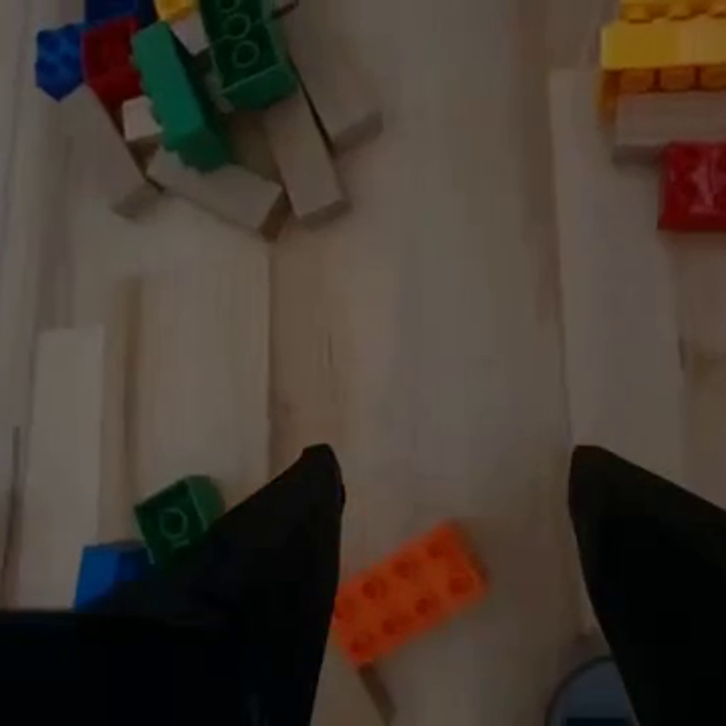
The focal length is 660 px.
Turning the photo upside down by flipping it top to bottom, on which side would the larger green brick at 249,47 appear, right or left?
left

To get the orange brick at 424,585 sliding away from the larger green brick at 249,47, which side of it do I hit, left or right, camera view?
left

